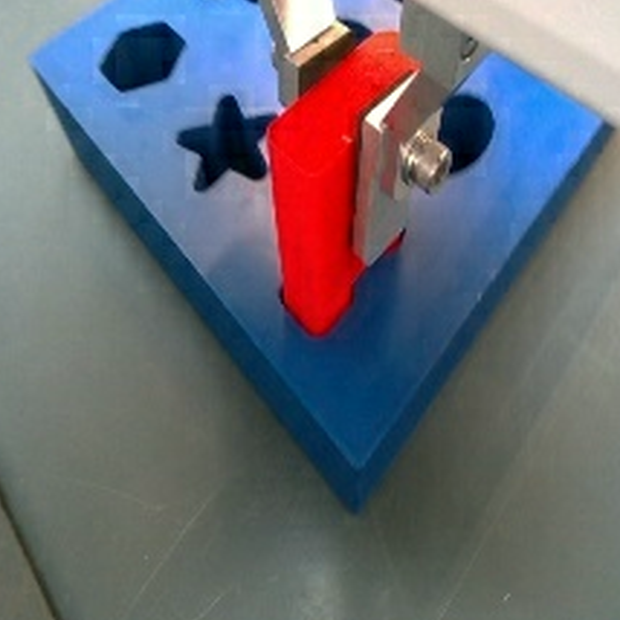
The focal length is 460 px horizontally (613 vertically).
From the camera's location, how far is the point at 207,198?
0.618 feet

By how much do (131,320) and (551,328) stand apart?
0.661ft

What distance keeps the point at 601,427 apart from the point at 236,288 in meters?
0.159

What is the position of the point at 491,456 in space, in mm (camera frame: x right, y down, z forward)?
(76, 46, 189)

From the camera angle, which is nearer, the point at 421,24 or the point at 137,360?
the point at 421,24

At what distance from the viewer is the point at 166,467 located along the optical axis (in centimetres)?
19.5

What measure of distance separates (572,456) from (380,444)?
3.76 inches

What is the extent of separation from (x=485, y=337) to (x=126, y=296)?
17.6 cm

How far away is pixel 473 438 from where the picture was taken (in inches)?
7.58

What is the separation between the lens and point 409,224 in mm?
178

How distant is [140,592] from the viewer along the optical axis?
17.6cm

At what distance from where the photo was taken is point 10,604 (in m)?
0.163

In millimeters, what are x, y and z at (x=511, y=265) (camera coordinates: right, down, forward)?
(81, -14, 180)

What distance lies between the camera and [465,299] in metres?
0.163

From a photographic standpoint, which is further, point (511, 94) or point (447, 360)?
point (511, 94)

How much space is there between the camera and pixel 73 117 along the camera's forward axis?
0.698ft

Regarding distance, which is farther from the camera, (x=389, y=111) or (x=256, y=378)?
(x=256, y=378)

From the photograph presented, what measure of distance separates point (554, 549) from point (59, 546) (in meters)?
0.196

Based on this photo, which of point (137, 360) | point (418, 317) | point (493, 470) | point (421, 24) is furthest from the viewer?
point (137, 360)

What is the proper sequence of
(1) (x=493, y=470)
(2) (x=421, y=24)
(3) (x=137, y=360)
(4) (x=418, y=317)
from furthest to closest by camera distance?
1. (3) (x=137, y=360)
2. (1) (x=493, y=470)
3. (4) (x=418, y=317)
4. (2) (x=421, y=24)

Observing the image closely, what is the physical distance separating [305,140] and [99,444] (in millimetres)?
144

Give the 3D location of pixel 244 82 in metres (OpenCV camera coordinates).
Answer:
(-0.031, -0.082, 0.215)

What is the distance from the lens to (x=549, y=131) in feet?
0.633
